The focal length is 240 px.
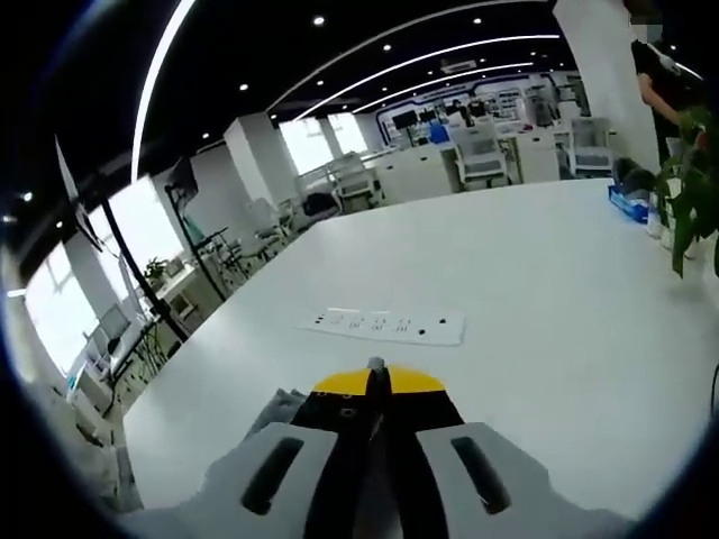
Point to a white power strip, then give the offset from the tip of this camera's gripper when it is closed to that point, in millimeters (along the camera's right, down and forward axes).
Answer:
(381,327), offset (4, 46, 235)

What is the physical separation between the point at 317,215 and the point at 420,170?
122.7 centimetres

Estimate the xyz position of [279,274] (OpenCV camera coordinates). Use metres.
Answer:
(-0.296, 0.040, 0.725)

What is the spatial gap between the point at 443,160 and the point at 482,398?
241.3 centimetres

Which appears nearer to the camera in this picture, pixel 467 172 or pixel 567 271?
pixel 567 271

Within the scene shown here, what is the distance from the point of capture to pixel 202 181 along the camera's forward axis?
370.9 centimetres

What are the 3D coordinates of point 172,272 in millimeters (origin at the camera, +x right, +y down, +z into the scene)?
(-2441, 126, 2163)

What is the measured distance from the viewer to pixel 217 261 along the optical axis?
194.6 centimetres

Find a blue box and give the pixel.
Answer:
(629, 202)

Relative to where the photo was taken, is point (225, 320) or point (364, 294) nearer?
point (364, 294)

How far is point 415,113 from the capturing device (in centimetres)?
468.4

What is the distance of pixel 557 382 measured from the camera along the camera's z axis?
0.169 m

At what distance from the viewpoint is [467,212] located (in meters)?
0.608

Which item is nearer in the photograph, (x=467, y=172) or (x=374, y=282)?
(x=374, y=282)

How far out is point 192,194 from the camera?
1.382 metres

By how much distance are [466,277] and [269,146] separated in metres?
4.659

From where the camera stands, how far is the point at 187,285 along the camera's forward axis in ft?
5.469

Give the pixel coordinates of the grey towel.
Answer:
[375, 364]

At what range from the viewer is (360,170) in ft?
8.942

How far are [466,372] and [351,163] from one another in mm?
2850
